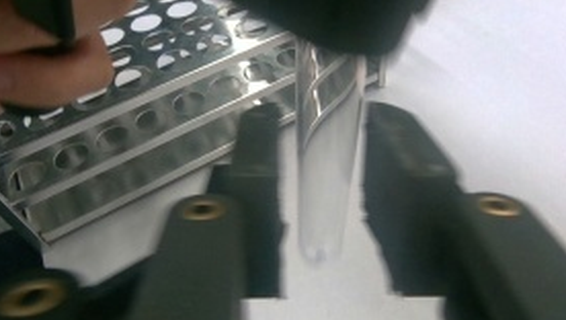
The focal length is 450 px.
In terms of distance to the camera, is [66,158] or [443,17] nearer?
[66,158]

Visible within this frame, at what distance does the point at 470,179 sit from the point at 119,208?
20.4 centimetres

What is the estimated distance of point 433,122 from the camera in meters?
0.288

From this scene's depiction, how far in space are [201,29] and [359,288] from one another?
165 mm

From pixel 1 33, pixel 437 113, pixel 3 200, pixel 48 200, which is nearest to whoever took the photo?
pixel 1 33

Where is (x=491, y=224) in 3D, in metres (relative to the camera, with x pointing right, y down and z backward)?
(0.032, 0.010, -0.069)

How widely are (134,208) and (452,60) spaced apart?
0.245 m

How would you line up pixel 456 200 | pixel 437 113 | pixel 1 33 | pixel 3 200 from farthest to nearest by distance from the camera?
pixel 437 113 > pixel 3 200 > pixel 1 33 > pixel 456 200

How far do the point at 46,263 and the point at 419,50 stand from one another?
28.8 cm

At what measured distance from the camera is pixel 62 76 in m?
0.139

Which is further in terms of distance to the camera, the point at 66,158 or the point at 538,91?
the point at 538,91

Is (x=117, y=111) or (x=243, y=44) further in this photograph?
(x=243, y=44)

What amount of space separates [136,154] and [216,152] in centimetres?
4.8

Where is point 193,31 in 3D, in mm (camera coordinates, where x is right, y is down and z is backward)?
(-51, -73, -252)

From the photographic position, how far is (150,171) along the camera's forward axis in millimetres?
257

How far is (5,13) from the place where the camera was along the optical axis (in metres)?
0.116

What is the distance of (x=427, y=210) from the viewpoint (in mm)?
79

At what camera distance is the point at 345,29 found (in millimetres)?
63

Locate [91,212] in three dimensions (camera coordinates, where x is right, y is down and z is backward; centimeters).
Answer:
(-10.5, 2.9, -24.7)

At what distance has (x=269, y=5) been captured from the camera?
7.2 centimetres

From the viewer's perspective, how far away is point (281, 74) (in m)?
0.263

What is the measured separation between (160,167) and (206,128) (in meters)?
0.035

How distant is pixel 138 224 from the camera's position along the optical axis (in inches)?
10.08
